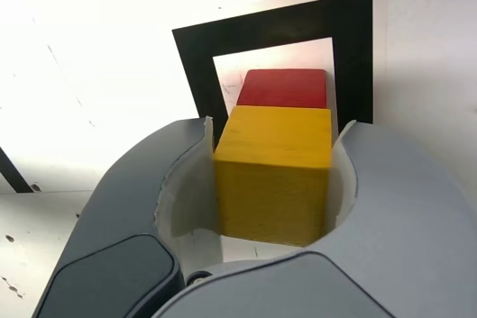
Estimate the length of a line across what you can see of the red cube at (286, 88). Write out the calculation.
Real span: about 4.0 cm
Opposite edges: (242, 88), (326, 88)
Span in pixels = 326 - 242 = 84 px
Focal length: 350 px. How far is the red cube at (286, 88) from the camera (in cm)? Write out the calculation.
Depth = focal length * real span / span in pixels = 350 * 4.0 / 84 = 16.7 cm
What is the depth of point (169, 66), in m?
0.198
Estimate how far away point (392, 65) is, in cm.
17.1
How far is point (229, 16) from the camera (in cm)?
17.4
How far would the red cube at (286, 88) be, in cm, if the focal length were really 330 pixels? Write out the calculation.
Depth = focal length * real span / span in pixels = 330 * 4.0 / 84 = 15.7 cm
